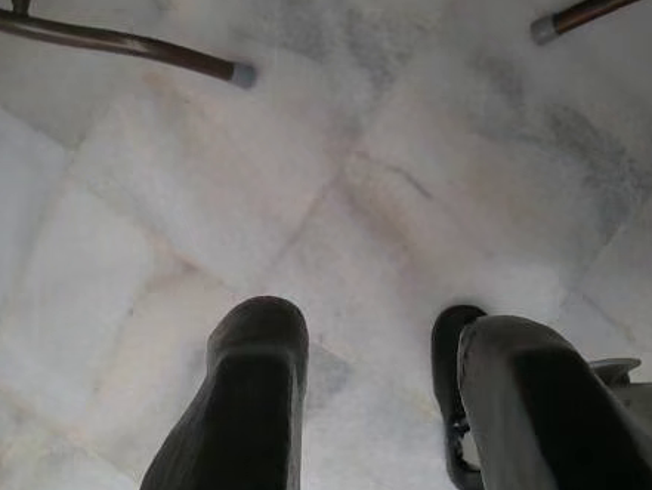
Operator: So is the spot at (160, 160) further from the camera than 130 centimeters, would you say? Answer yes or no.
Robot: No.
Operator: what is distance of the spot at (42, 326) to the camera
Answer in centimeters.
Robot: Maybe 67.8 centimeters.
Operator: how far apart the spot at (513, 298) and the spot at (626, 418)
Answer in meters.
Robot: roughly 0.575 meters
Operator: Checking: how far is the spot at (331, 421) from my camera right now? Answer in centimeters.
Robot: Estimated at 63.0 centimeters.
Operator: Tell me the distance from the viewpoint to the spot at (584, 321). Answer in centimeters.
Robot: Looks like 61.1 centimeters.
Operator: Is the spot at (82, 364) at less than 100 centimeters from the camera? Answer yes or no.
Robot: Yes.
